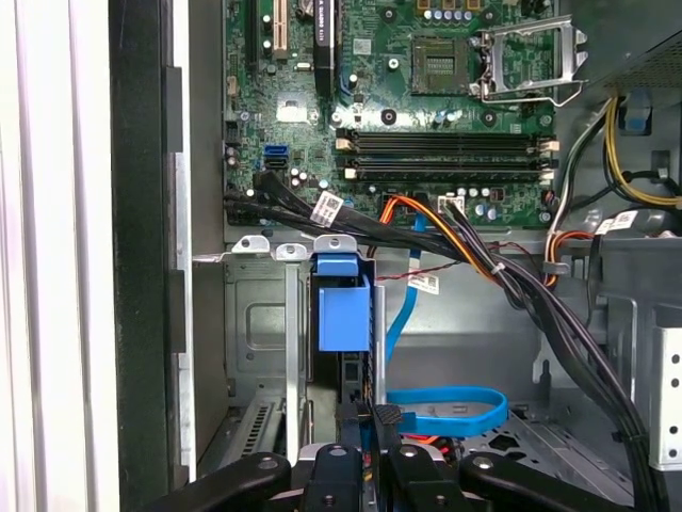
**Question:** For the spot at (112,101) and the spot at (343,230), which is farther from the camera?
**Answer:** spot at (343,230)

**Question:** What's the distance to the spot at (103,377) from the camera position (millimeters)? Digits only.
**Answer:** 333

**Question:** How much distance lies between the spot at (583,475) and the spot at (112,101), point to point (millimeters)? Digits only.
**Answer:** 293

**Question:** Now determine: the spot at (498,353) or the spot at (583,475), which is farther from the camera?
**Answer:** spot at (498,353)

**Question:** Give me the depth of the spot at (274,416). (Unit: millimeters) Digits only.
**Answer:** 293

